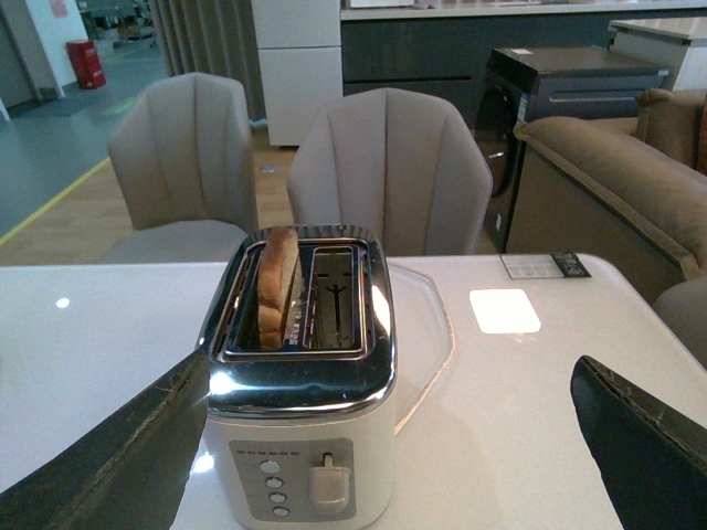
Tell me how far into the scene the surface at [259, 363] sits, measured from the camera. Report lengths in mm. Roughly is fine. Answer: 313
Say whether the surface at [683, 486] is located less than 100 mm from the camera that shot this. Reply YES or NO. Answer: YES
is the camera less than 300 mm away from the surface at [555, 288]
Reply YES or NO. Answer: NO
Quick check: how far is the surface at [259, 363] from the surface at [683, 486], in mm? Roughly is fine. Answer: 272
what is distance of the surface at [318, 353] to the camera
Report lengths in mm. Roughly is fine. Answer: 319
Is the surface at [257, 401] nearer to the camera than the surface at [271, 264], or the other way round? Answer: surface at [257, 401]
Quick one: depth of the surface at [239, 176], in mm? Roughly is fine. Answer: 1393
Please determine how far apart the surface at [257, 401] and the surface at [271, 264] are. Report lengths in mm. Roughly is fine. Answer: 115
